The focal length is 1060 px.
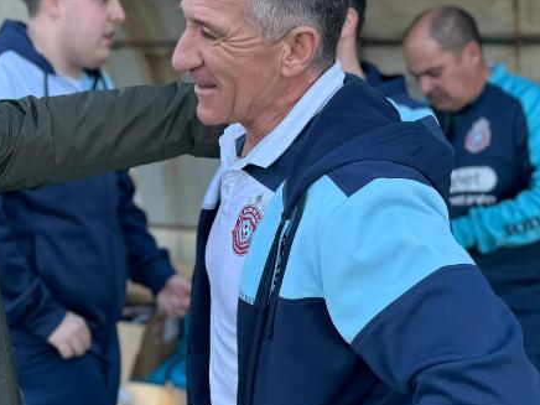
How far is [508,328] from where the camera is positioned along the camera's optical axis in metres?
1.46

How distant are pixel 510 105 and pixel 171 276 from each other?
1.11 m

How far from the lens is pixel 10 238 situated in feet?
8.69

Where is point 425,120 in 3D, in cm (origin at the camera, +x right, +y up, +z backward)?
(25, 13, -181)

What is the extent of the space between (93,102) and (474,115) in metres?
1.59

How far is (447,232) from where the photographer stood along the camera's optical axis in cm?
151

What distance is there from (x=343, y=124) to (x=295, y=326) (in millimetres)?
311

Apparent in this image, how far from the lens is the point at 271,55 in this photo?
5.50ft

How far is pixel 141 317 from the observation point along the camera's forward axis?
4.20 metres

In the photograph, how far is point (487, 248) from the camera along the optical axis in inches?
127

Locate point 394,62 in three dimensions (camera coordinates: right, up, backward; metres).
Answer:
(0.49, 0.56, -4.45)

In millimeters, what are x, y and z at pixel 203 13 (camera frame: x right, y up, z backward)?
(-105, 293, -1667)

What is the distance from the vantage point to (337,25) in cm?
172

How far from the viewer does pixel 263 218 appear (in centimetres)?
166

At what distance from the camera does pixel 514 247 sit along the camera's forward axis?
10.8ft

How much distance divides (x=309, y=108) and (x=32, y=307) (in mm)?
1135

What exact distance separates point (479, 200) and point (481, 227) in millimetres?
118
